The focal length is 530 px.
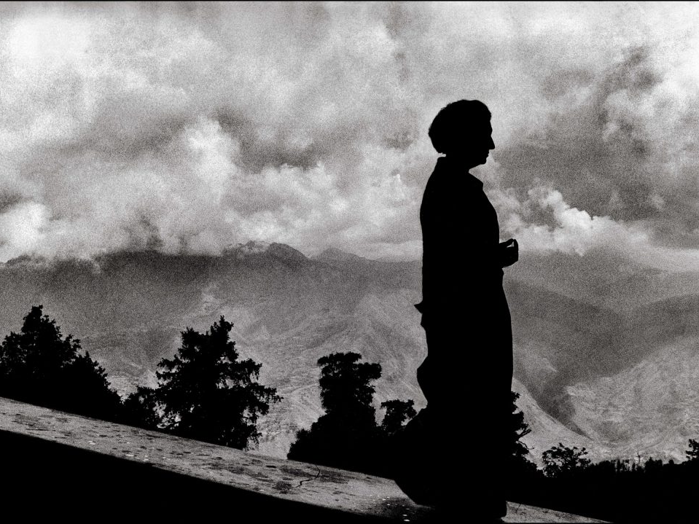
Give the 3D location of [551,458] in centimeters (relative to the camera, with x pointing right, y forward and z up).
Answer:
(1233, 3229, -1204)

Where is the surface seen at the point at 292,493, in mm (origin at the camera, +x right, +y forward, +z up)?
(-220, 2034, -895)

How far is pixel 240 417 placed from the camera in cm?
3083

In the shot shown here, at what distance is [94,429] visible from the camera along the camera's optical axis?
266 centimetres

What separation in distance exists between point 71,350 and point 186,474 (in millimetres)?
32880

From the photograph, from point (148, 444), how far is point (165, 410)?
3081cm

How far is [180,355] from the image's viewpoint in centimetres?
3280

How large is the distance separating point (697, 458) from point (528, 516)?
44.7ft

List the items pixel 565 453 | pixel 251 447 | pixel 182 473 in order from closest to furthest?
pixel 182 473 < pixel 565 453 < pixel 251 447

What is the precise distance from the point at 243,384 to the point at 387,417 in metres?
11.5

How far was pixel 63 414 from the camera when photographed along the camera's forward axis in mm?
2914

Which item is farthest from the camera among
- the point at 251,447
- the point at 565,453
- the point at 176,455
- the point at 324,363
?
the point at 324,363

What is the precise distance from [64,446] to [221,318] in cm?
3428

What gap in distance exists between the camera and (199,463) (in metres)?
2.30

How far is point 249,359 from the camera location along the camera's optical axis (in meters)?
33.9

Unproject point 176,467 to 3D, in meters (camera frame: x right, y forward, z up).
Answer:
(-0.70, 2.13, -0.83)

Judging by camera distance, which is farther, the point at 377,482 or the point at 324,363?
the point at 324,363

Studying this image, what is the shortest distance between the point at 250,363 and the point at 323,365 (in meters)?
13.8

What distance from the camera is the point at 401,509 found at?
2.11 meters

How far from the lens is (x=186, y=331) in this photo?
115ft

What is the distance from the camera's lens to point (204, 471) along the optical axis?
2150 millimetres

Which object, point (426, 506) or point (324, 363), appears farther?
point (324, 363)
